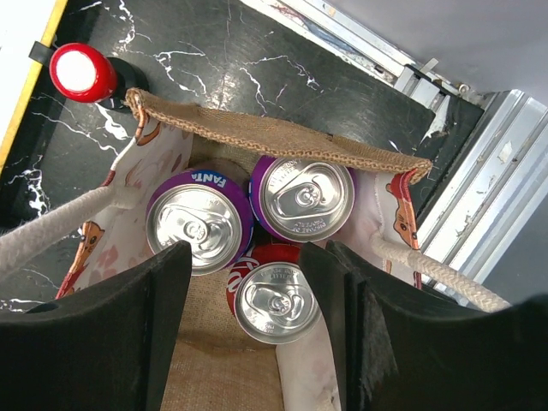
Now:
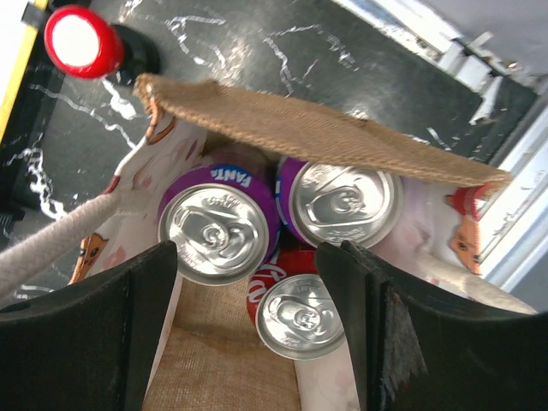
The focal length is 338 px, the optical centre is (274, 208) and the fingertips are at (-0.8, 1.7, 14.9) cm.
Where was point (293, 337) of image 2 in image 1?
[268, 323]
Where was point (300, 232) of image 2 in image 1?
[269, 225]
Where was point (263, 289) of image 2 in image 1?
[239, 279]
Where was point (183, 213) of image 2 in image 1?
[167, 211]
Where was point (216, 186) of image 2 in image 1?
[195, 187]
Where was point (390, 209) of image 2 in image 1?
[346, 201]
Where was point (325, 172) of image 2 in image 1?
[289, 171]
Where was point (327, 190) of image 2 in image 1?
[291, 186]
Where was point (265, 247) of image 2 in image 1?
[239, 240]
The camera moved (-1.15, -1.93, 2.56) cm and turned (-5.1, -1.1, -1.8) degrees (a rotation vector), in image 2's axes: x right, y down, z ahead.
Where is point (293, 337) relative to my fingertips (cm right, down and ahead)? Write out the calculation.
Same point in image 1: (268, 323)
Lens distortion: small
With the camera's turn undone = (268, 323) rotated by (5.1, 1.1, 1.8) degrees = (272, 290)
Shift in y = 290 - 337 = -47 px
Pixels from centre = 290 - 208 = 82 px
Depth = (focal length · move down - pixels from centre · move ahead) / shift = (338 · (-1.93) - 82 · 2.56) / (-47) = (-652.34 - 209.92) / (-47) = -862.26 / (-47) = 18.3 cm
Right of the camera = (x - centre x) · depth / focal length = (293 - 274) · 18.3 / 338 = 1.0 cm
Down from the camera = (y - centre y) · depth / focal length = (337 - 208) · 18.3 / 338 = 7.0 cm
From the fingertips = (right, down, depth) - fingertips = (1.0, 7.0, 18.3) - (-0.8, 1.7, 14.9) = (1.8, 5.3, 3.4) cm
If I closed now, would that point be between the fingertips? no
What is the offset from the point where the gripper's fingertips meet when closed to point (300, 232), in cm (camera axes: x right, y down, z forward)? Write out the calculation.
Same point in image 1: (269, 225)
Lens distortion: small
With the camera's turn undone = (269, 225) rotated by (5.1, 1.1, 1.8) degrees = (275, 195)
Shift in y = 195 - 232 = -37 px
Pixels from centre = 195 - 208 = -13 px
Depth = (focal length · move down - pixels from centre · move ahead) / shift = (338 · (-1.93) - (-13) · 2.56) / (-37) = (-652.34 - (-33.28)) / (-37) = -619.06 / (-37) = 16.7 cm
Right of the camera = (x - centre x) · depth / focal length = (300 - 274) · 16.7 / 338 = 1.3 cm
Down from the camera = (y - centre y) · depth / focal length = (232 - 208) · 16.7 / 338 = 1.2 cm
From the fingertips = (right, down, depth) - fingertips = (1.3, 1.2, 16.7) - (-0.8, 1.7, 14.9) = (2.1, -0.5, 1.8) cm
If I closed now, would that point be between the fingertips? maybe
